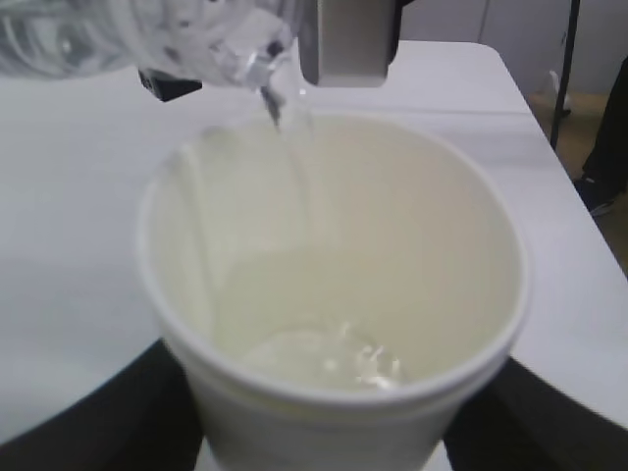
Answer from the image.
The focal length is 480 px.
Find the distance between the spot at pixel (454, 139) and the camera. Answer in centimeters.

The camera is 35.7 centimeters from the spot at pixel (454, 139).

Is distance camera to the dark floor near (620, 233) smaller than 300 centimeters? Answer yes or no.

yes

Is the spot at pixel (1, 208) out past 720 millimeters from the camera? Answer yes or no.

no

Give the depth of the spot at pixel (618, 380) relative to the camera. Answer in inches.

Estimated at 8.0 inches.

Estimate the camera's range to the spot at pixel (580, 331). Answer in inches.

Somewhere near 8.8 inches.

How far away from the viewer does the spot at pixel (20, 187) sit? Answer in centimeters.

The spot at pixel (20, 187) sits about 31.2 centimeters away.

